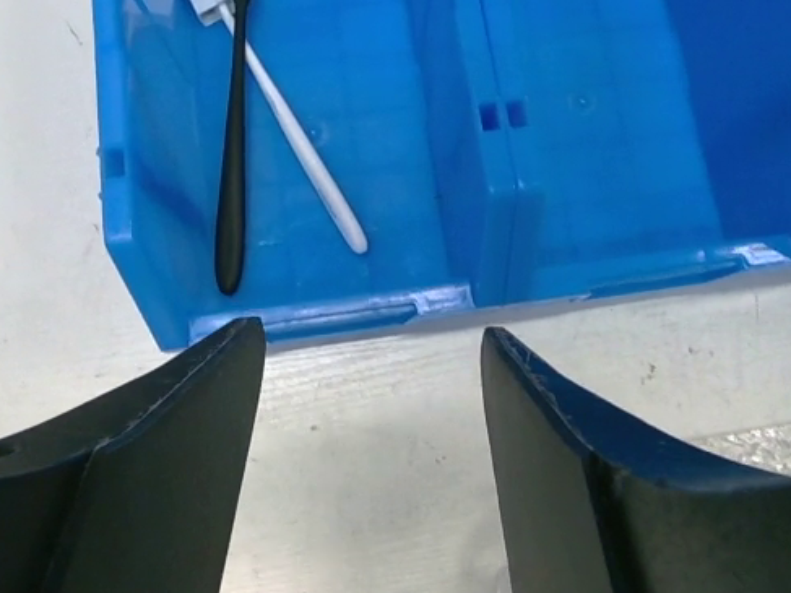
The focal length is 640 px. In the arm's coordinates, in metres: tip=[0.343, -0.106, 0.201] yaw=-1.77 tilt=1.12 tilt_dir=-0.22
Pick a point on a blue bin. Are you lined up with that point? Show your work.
Blue bin: pixel (606, 62)
Going straight down, the gripper lands at: (370, 379)
Error right in the picture ≈ 0.132 m
Error up in the picture ≈ 0.180 m
Picture right, in the arm's axes = (cos(yaw), sin(yaw)) = (cos(-1.77), sin(-1.77)) = (-0.198, -0.980)
Picture up, in the arm's axes = (-sin(yaw), cos(yaw)) = (0.980, -0.198)
Move = error right × picture right + error up × picture up = 0.132 × (-0.198, -0.980) + 0.180 × (0.980, -0.198) = (0.150, -0.165) m
Goal = tip + move = (0.343, -0.106) + (0.150, -0.165) = (0.493, -0.271) m
Length of the move = √(0.150² + (-0.165)²) = 0.223 m
Lined up (within 0.02 m)? 0.223 ≥ 0.02, so no
